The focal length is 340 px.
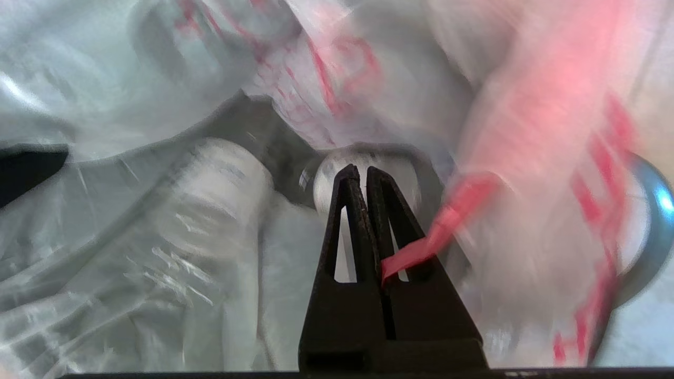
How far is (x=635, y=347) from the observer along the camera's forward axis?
0.438 metres

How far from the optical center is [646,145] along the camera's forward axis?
335 millimetres

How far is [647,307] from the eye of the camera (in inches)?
16.28

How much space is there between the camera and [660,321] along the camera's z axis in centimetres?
41.9

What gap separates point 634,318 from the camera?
16.63 inches

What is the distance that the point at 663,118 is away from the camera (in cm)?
32.2
